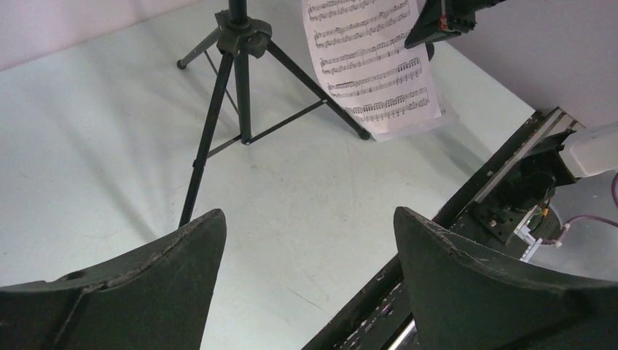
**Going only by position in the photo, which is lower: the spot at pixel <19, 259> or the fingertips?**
the spot at pixel <19, 259>

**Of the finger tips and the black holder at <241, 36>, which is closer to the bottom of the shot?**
the finger tips

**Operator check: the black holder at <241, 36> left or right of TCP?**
left

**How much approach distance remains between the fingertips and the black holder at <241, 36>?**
roughly 25 cm

